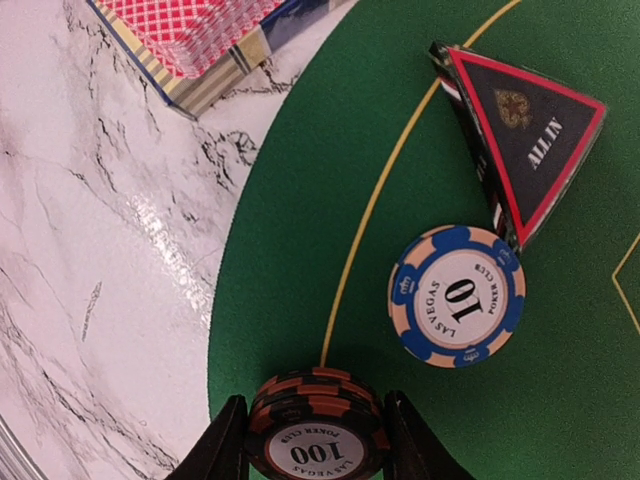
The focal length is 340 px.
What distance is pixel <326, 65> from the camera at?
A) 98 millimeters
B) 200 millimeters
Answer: A) 98 millimeters
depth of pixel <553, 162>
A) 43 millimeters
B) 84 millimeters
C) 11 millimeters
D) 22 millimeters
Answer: B) 84 millimeters
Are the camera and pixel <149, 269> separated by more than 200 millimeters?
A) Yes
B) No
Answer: B) No
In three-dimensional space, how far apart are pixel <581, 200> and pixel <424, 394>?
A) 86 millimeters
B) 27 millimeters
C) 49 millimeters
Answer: A) 86 millimeters
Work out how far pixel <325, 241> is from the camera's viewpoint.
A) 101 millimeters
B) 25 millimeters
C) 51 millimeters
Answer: A) 101 millimeters
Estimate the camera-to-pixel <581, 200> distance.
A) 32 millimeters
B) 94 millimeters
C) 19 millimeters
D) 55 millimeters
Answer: B) 94 millimeters
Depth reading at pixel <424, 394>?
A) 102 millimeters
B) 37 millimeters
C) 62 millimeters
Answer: A) 102 millimeters
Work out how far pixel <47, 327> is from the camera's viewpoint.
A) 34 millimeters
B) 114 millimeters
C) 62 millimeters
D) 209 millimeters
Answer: B) 114 millimeters
